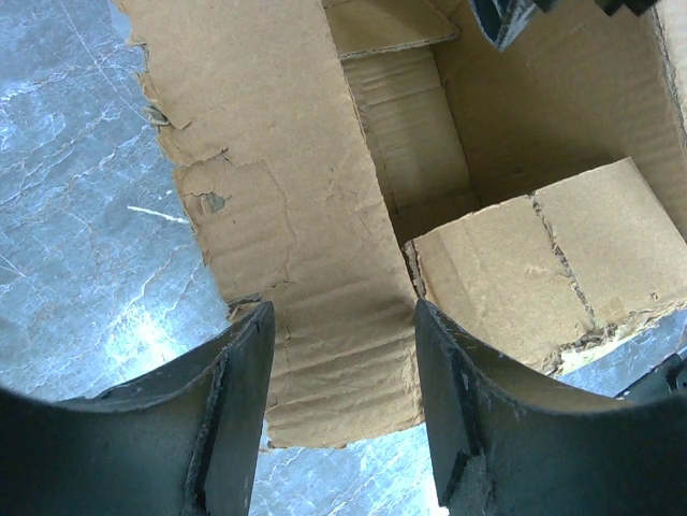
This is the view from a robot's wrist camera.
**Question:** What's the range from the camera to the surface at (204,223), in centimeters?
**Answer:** about 15 cm

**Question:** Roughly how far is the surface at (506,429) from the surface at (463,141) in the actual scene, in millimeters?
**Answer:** about 318 mm

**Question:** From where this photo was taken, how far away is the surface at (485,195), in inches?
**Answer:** about 13 in

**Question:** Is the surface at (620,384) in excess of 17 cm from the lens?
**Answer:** yes

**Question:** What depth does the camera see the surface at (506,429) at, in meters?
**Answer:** about 0.06 m

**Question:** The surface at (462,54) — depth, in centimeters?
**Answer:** about 31 cm

